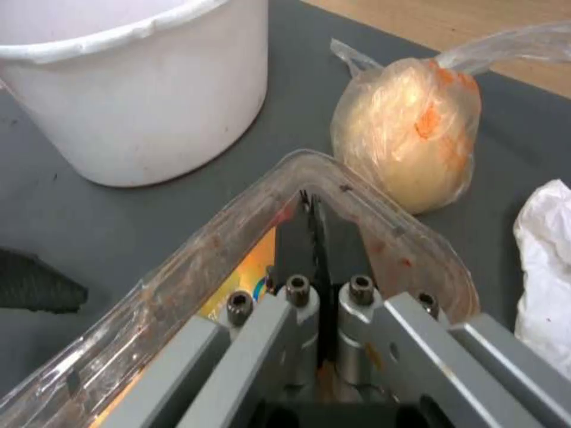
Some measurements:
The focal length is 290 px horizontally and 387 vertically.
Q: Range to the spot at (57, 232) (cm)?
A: About 20.5 cm
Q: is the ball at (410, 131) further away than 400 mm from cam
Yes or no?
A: No
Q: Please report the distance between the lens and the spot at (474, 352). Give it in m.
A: About 0.071 m
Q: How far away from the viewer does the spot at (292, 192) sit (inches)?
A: About 7.8 in
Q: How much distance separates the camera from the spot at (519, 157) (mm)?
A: About 201 mm
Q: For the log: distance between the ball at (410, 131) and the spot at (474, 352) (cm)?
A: About 10.8 cm
